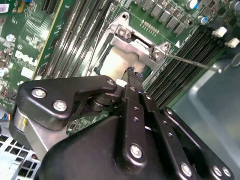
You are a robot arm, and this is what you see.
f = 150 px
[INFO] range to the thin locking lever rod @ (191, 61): 125 mm.
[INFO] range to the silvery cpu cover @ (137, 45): 154 mm.
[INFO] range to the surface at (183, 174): 61 mm.
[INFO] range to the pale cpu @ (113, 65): 168 mm.
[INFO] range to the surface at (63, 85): 83 mm.
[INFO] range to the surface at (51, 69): 173 mm.
